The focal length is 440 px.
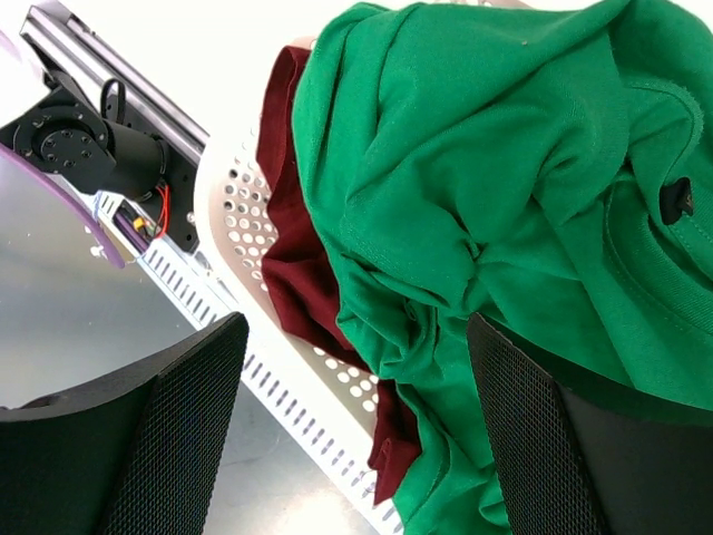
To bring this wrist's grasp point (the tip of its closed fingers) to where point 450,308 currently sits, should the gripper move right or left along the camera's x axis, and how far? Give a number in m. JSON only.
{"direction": "right", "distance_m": 0.043}

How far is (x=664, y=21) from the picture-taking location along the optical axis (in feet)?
0.473

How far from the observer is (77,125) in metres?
0.318

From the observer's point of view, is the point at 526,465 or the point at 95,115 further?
the point at 95,115

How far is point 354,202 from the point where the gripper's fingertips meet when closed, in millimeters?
55

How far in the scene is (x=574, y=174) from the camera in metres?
0.143

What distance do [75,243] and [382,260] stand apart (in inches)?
17.27

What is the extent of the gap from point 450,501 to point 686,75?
0.206 metres

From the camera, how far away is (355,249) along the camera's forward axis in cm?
19.6

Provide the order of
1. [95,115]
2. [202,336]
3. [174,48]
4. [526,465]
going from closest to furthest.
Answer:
[526,465] < [202,336] < [95,115] < [174,48]

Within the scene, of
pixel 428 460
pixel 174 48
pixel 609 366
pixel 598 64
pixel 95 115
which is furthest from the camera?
pixel 174 48

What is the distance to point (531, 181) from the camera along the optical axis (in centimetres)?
14.8

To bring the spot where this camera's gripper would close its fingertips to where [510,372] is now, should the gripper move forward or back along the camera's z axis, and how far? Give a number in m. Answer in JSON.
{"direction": "back", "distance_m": 0.041}

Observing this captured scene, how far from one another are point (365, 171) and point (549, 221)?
7.6cm

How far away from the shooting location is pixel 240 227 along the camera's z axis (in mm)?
319

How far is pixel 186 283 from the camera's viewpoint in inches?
16.34

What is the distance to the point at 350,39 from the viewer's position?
0.622 feet

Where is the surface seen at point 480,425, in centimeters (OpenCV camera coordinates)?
(6.1, 8.0, 22.3)

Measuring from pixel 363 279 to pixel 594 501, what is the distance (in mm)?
150

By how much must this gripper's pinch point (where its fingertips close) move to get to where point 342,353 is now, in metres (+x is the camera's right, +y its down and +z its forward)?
(-0.011, 0.037, 0.131)

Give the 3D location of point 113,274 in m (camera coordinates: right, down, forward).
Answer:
(-0.261, 0.005, 0.454)

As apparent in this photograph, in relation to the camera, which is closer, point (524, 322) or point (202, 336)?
point (202, 336)

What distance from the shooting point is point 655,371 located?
0.157 m

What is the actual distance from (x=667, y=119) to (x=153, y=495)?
0.183 meters

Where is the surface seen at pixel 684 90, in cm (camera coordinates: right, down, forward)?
(10.8, -6.0, 14.4)

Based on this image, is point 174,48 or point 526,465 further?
point 174,48
